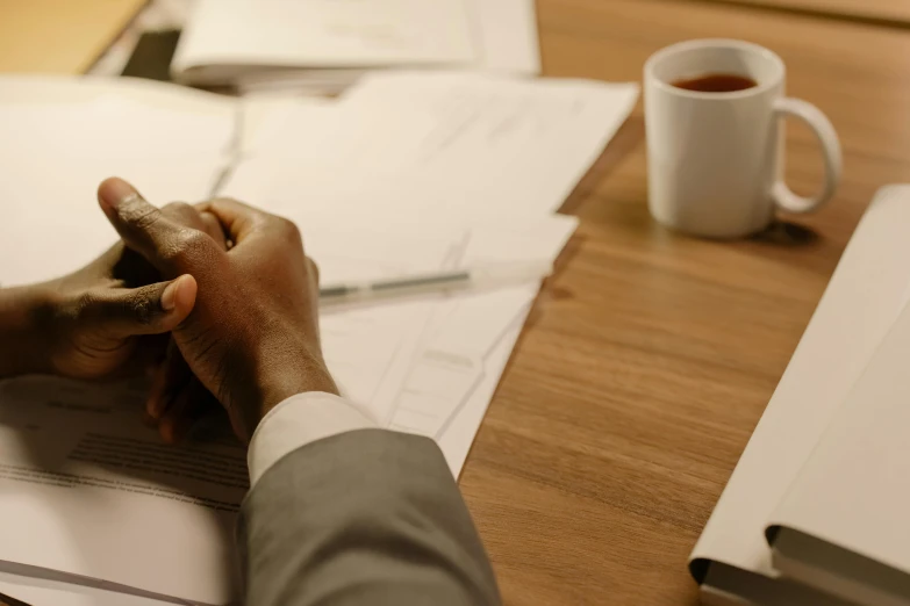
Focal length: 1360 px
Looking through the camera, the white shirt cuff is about 66.3cm away.
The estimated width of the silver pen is 1.2cm.
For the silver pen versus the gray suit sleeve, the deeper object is the silver pen.
